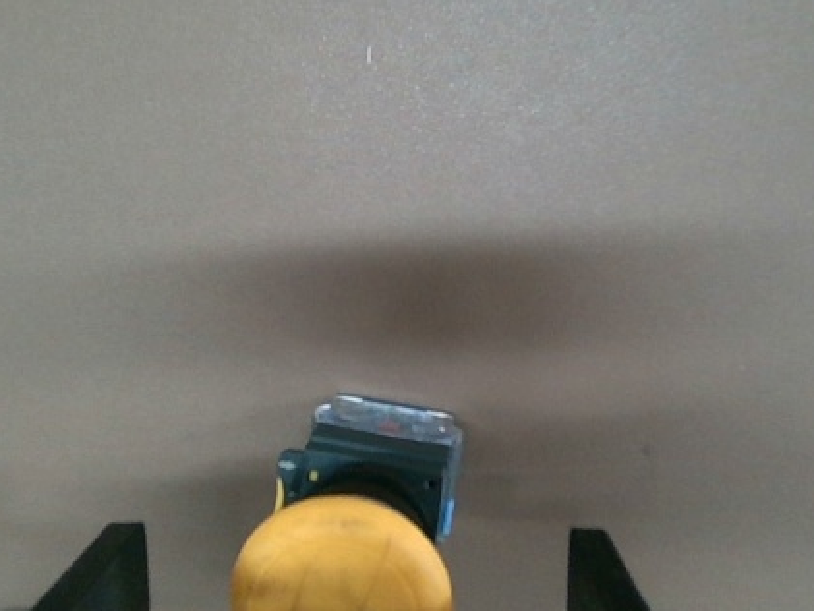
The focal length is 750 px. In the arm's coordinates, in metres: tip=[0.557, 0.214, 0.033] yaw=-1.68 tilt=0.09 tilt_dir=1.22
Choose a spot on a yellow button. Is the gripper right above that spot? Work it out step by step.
Yellow button: at (339, 592)
Where the gripper would land: (365, 549)
Offset right in the image ≈ 0.001 m
Offset up in the image ≈ 0.010 m (measured in the arm's xy plane; from this camera angle, the point appears below the landing spot)
Image right, in the arm's axes = (cos(yaw), sin(yaw)) = (cos(-1.68), sin(-1.68)) = (-0.109, -0.994)
Image up, in the arm's axes = (-sin(yaw), cos(yaw)) = (0.994, -0.109)
Move = offset right * image right + offset up * image up = 0.001 * (-0.109, -0.994) + 0.010 * (0.994, -0.109) = (0.010, -0.002) m
New position = tip + move = (0.557, 0.214) + (0.010, -0.002) = (0.567, 0.212) m
Distance to move = sqrt(0.010^2 + (-0.002)^2) = 0.010 m
Lined up (within 0.02 m)? 0.010 < 0.02, so yes
